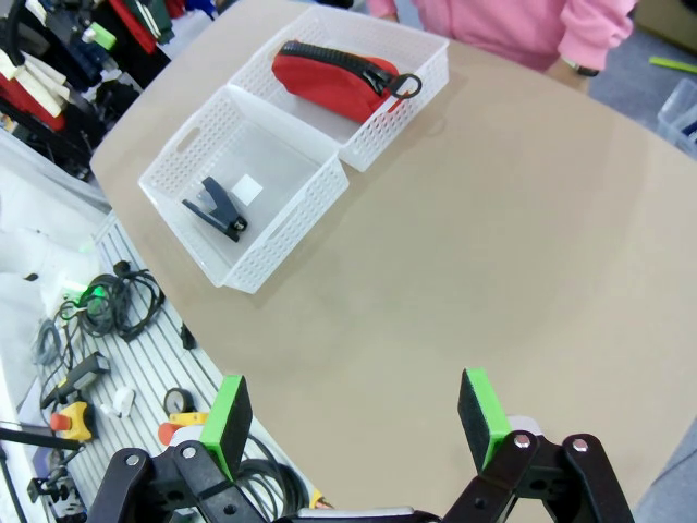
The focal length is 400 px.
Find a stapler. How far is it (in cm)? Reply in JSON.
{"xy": [215, 211], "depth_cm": 54.1}
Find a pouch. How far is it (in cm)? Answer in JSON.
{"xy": [334, 77], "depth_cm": 47.9}
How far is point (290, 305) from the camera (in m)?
0.479
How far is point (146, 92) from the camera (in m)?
0.833
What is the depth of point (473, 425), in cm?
11.4
